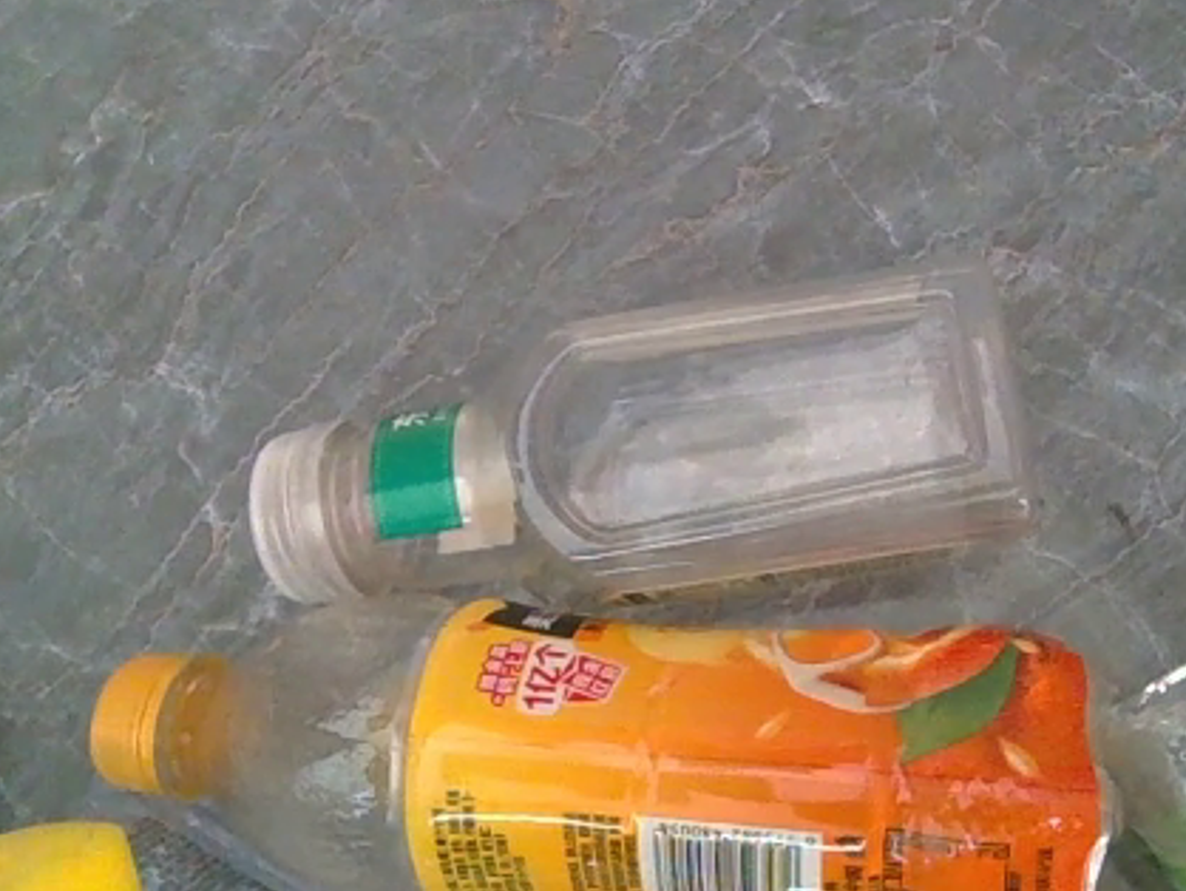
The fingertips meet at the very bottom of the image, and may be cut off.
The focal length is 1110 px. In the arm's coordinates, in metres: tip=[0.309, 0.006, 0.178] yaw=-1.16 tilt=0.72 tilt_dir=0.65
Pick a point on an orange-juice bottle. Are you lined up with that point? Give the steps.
Orange-juice bottle: at (744, 781)
Where the gripper would land, going straight down: (811, 803)
Offset right in the picture ≈ -0.012 m
Offset up in the picture ≈ 0.003 m
Picture right, in the arm's axes = (cos(yaw), sin(yaw)) = (cos(-1.16), sin(-1.16)) = (0.399, -0.917)
Picture up, in the arm's axes = (-sin(yaw), cos(yaw)) = (0.917, 0.399)
Move = offset right * picture right + offset up * picture up = -0.012 * (0.399, -0.917) + 0.003 * (0.917, 0.399) = (-0.002, 0.012) m
Target = tip + move = (0.309, 0.006) + (-0.002, 0.012) = (0.307, 0.018) m
Distance to move = sqrt((-0.002)^2 + 0.012^2) = 0.012 m
Lined up (within 0.02 m)? 0.012 < 0.02, so yes
